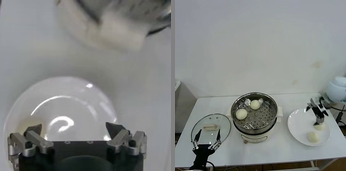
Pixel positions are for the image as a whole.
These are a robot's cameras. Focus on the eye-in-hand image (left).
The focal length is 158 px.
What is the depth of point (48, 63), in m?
0.43
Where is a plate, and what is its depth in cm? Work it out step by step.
Position in the image: (62, 109)
Opposite edges: (11, 108), (113, 108)
Size in the image = 113 - 11 = 102 px
True size ~ 27.6 cm
Distance from the camera = focal length * true size / size in the image = 158 * 27.6 / 102 = 42.8 cm
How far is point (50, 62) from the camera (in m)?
0.43
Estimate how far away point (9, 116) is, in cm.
39.2
